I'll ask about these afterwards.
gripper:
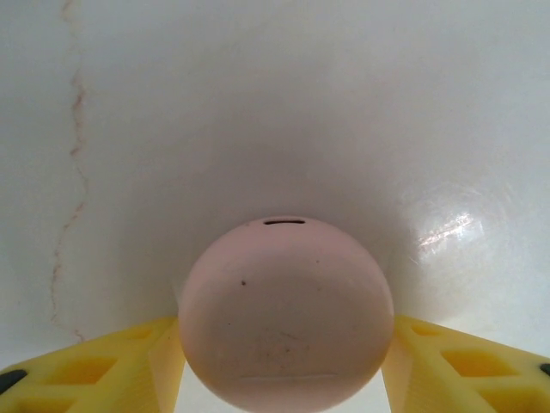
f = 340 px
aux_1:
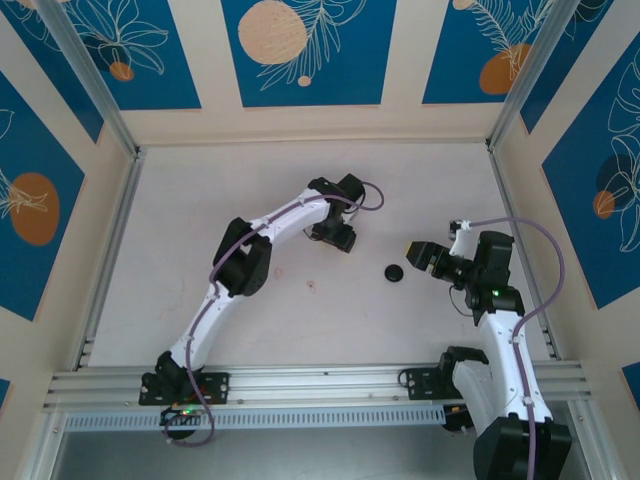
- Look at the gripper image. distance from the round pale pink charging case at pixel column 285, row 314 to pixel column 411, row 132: 49 mm
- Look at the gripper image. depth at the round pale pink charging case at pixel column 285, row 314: 68 mm
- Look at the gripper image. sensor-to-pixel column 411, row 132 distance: 78 mm
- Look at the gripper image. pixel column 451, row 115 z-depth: 77 mm
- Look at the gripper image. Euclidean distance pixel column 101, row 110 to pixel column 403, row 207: 74 mm
